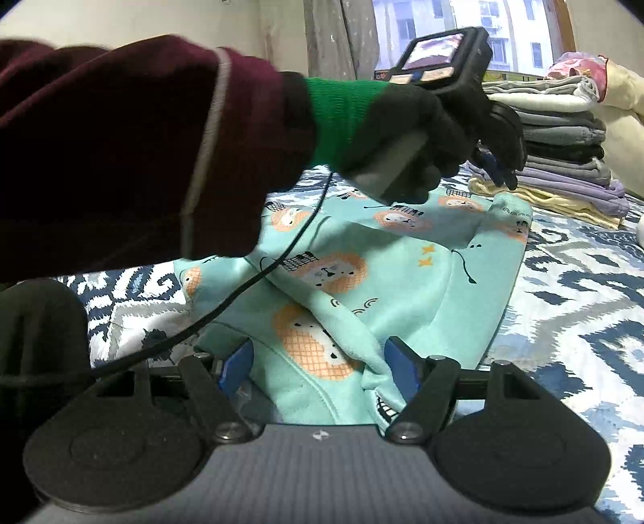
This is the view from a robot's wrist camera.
Q: Depth estimate for the mint garment located at 402,274, please. Tell me briefly. Answer "can't see it" if you can't see it.
A: Looks like 20.6 cm.
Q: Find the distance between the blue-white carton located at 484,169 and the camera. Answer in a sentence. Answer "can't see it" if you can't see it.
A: can't see it
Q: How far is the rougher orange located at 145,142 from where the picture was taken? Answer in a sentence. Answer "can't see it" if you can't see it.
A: can't see it
Q: Which lies at a shorter distance from the camera: pixel 342,255 or pixel 349,290? Answer in a sentence.
A: Pixel 349,290 is closer.
